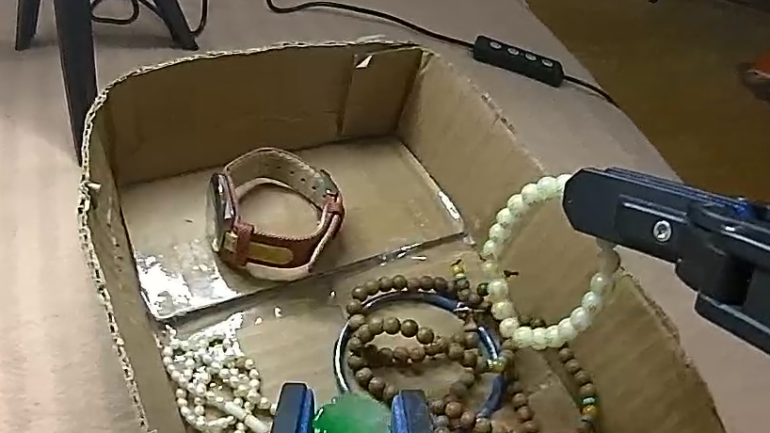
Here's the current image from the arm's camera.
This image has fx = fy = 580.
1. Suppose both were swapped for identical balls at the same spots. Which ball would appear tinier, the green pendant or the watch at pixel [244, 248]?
the watch
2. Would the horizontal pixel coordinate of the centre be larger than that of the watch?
yes
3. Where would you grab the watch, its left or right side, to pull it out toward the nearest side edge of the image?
left
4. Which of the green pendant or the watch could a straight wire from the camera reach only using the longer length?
the watch
